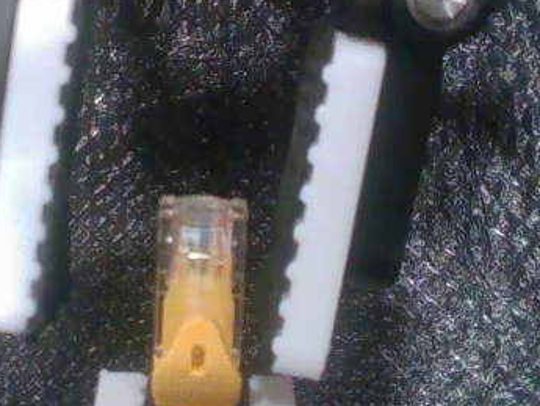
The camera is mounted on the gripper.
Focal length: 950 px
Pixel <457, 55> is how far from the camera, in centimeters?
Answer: 37.4 cm from the camera.
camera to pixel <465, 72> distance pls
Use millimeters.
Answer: About 372 mm from the camera.
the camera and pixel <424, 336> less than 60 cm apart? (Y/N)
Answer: Y
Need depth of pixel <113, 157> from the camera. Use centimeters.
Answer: Roughly 37.7 cm.
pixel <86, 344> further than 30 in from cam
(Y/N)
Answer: N
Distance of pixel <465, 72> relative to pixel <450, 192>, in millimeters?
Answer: About 46 mm apart.
